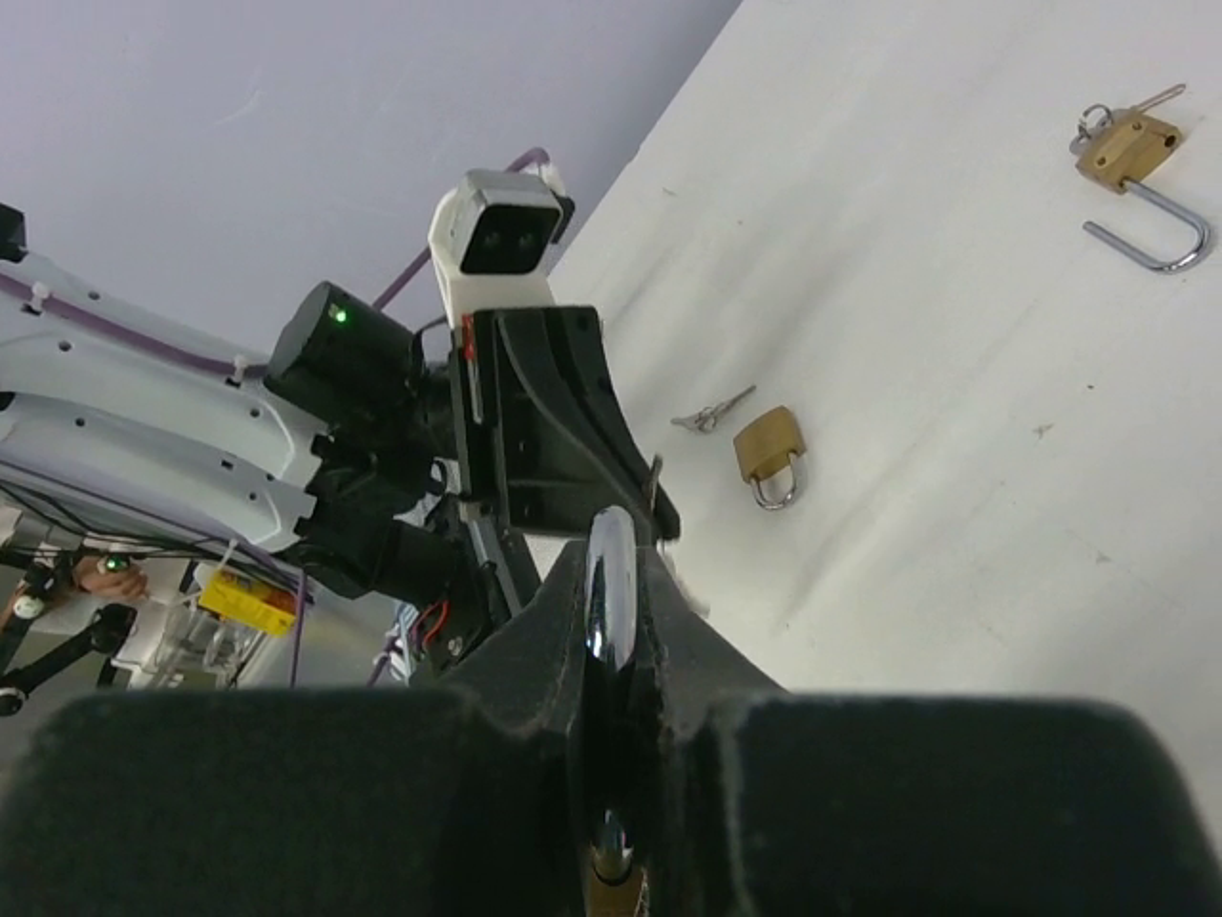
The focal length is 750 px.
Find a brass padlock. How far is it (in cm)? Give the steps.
Position in the image: (770, 447)
Edges: (742, 470), (803, 449)
Size in pixels = √((803 − 742)² + (470 − 449)²) = 65 px
Actual size ≈ 3.5 cm
Depth = focal length × actual size / size in pixels = 750 × 3.5 / 65 = 40.4 cm
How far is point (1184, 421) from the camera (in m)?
0.267
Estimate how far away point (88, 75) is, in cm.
64.6
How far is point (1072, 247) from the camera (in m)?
0.333
